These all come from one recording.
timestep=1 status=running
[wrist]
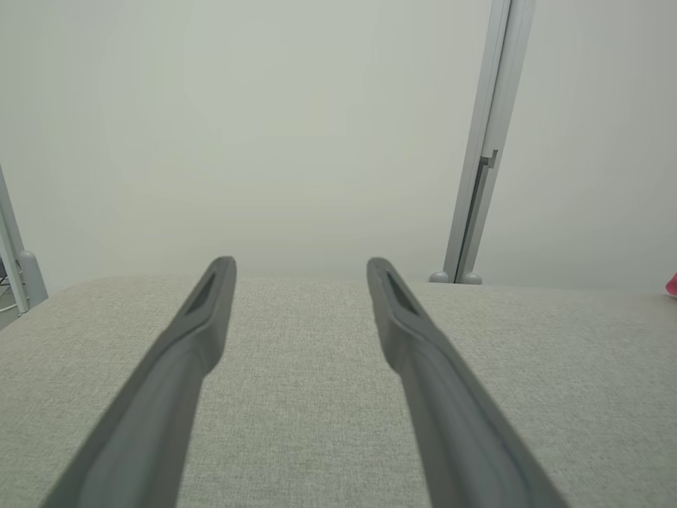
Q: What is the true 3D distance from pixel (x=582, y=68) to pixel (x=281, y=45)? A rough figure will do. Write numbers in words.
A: twenty-one inches
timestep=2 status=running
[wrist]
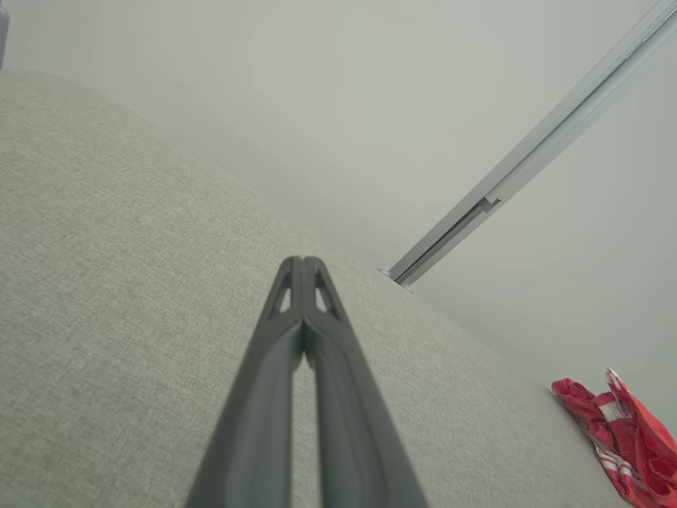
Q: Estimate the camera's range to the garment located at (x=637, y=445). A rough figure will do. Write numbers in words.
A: eighteen inches
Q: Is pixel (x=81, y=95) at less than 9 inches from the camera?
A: no
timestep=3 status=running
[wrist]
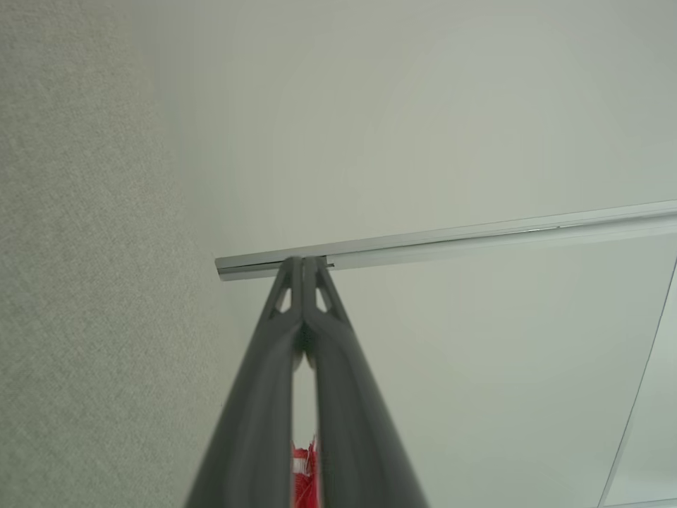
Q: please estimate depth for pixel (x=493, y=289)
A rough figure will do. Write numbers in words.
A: thirty-two inches
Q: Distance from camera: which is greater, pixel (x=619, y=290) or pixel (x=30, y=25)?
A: pixel (x=619, y=290)
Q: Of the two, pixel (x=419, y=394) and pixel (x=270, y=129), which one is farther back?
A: pixel (x=419, y=394)
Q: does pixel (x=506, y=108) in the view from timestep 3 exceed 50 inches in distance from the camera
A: no
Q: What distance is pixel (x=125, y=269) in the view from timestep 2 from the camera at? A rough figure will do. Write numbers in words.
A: nine inches
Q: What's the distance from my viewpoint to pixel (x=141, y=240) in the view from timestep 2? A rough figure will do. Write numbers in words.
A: ten inches
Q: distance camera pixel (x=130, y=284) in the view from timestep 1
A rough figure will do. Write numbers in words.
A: eighteen inches
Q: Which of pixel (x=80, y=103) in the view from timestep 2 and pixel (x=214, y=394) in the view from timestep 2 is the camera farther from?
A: pixel (x=80, y=103) in the view from timestep 2
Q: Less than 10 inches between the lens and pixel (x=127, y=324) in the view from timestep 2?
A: yes
